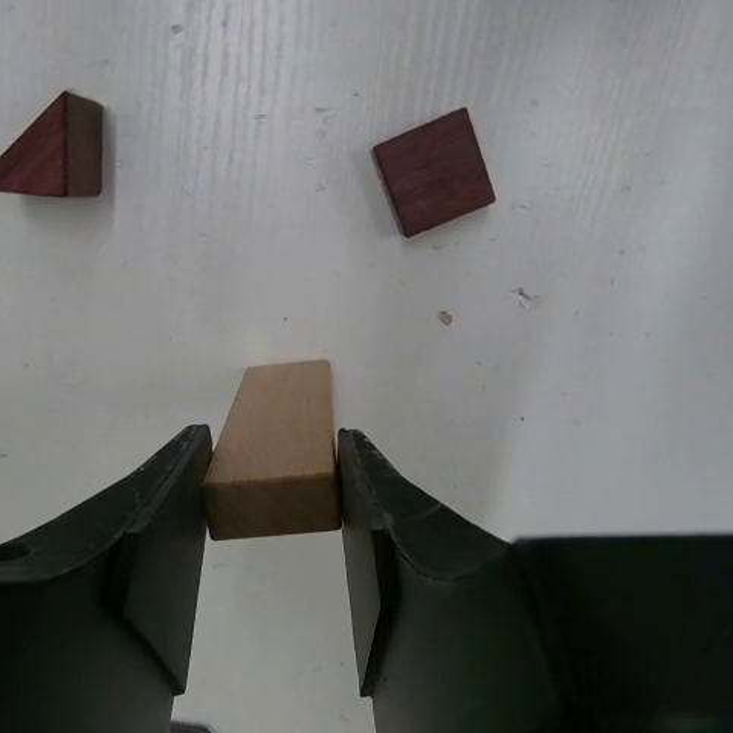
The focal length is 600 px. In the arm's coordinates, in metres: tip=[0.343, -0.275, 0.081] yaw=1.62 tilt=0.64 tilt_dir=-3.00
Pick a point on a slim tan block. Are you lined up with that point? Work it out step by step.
Slim tan block: pixel (269, 484)
Where the gripper would land if lowered straight down: (272, 440)
Error right in the image ≈ 0.002 m
Error up in the image ≈ -0.002 m
Image right, in the arm's axes = (cos(yaw), sin(yaw)) = (cos(1.62), sin(1.62)) = (-0.049, 0.999)
Image up, in the arm's axes = (-sin(yaw), cos(yaw)) = (-0.999, -0.049)
Move = error right × image right + error up × image up = 0.002 × (-0.049, 0.999) + (-0.002) × (-0.999, -0.049) = (0.002, 0.002) m
Target = tip + move = (0.343, -0.275) + (0.002, 0.002) = (0.345, -0.273) m
Distance to move = √(0.002² + 0.002²) = 0.003 m
Lined up (within 0.02 m)? 0.003 < 0.02, so yes
